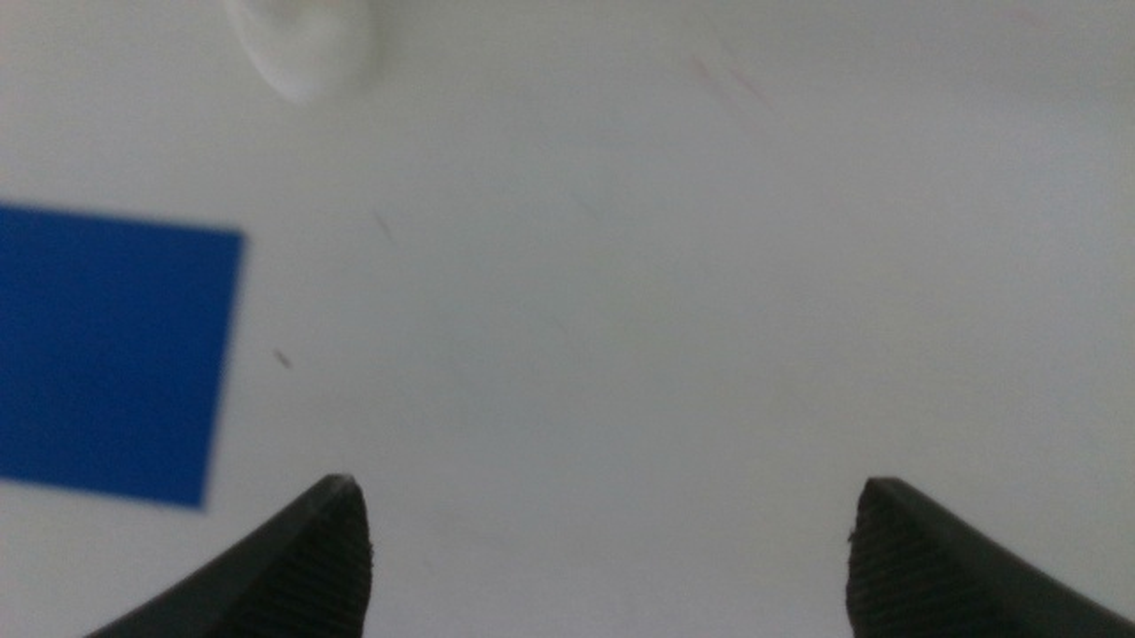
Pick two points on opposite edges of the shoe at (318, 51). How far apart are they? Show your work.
Actual span ≈ 5.5 cm
Endpoints: (245, 51), (383, 51)
Apparent span = 383 − 245 = 138 px
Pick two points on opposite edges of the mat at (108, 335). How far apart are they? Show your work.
Actual span ≈ 10.1 cm
Endpoints: (91, 490), (122, 223)
Apparent span = √((122 − 91)² + (490 − 223)²) = 269 px
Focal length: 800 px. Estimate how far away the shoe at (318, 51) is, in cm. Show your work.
Depth = focal length × actual span ÷ apparent span = 800 × 5.5 ÷ 138 = 31.9 cm
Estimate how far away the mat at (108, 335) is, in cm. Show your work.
Depth = focal length × actual span ÷ apparent span = 800 × 10.1 ÷ 269 = 30.0 cm
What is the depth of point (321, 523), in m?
0.099
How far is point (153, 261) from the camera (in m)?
0.306
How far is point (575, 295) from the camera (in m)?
0.288
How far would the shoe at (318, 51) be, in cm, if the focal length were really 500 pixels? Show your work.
Depth = focal length × actual span ÷ apparent span = 500 × 5.5 ÷ 138 = 19.9 cm
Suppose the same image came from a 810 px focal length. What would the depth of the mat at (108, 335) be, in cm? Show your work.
Depth = focal length × actual span ÷ apparent span = 810 × 10.1 ÷ 269 = 30.4 cm
